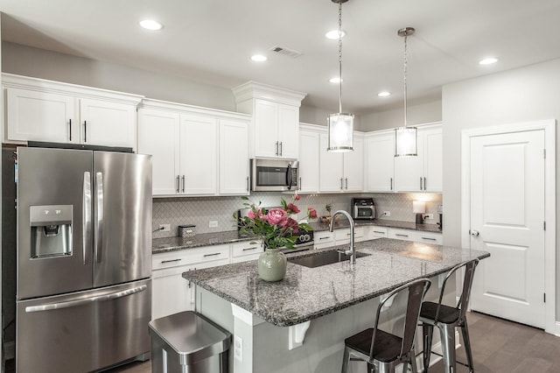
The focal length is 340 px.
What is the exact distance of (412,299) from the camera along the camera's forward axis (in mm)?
1743

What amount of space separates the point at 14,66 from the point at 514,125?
494 cm

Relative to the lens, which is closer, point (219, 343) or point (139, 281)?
point (219, 343)

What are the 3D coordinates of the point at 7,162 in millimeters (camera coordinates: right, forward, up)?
(-2198, 2730, 194)

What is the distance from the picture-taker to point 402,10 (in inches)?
94.2

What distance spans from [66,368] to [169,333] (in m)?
1.33

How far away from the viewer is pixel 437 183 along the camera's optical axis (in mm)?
4633

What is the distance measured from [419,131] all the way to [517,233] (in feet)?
6.05

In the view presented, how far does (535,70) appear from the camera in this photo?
3.52 m

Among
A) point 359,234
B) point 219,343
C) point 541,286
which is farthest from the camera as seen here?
point 359,234

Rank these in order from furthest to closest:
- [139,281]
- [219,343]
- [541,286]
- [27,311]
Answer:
[541,286], [139,281], [27,311], [219,343]

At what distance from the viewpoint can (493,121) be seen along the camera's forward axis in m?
3.83

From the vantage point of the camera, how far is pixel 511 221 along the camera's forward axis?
3723 millimetres

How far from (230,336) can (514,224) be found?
3425mm

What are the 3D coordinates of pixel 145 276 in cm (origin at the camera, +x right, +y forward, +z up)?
(-117, 295, -78)

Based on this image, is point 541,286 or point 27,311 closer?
point 27,311

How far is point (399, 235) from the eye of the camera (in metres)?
4.91

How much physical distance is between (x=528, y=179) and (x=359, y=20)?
2.57 metres

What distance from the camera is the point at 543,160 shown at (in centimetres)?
348

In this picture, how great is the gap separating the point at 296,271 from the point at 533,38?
2.84 meters

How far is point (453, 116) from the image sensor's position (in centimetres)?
419

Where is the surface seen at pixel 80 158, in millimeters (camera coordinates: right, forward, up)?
(-1534, 2609, 219)

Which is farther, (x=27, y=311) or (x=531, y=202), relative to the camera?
(x=531, y=202)
